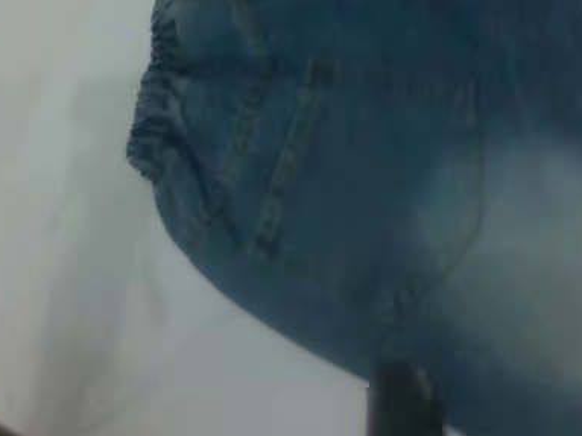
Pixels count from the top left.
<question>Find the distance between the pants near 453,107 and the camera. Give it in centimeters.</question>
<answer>42.3 centimeters</answer>
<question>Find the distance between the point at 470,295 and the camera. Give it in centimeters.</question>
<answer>40.0 centimeters</answer>
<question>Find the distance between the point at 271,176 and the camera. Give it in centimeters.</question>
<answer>48.2 centimeters</answer>
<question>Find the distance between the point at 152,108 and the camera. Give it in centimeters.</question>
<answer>54.4 centimeters</answer>
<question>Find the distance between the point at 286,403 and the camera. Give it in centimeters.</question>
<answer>46.7 centimeters</answer>
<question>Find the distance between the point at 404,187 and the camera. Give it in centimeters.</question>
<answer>43.1 centimeters</answer>
